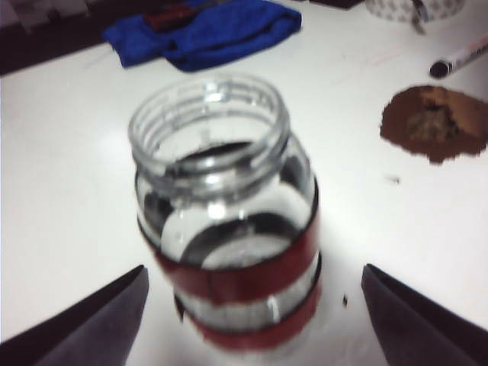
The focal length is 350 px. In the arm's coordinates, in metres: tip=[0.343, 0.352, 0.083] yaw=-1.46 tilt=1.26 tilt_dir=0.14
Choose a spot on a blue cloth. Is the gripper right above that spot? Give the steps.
Blue cloth: pixel (229, 30)
Going straight down, the gripper lands: below the image
Error right in the image ~ -0.028 m
Error up in the image ~ 0.346 m
Image right, in the arm's axes = (cos(yaw), sin(yaw)) = (cos(-1.46), sin(-1.46)) = (0.111, -0.994)
Image up, in the arm's axes = (-sin(yaw), cos(yaw)) = (0.994, 0.111)
Move = error right * image right + error up * image up = -0.028 * (0.111, -0.994) + 0.346 * (0.994, 0.111) = (0.341, 0.066) m
New position = tip + move = (0.343, 0.352) + (0.341, 0.066) = (0.684, 0.418) m
Distance to move = sqrt(0.341**2 + 0.066**2) = 0.347 m
Lined up (within 0.02 m)? 0.347 >= 0.02, so no
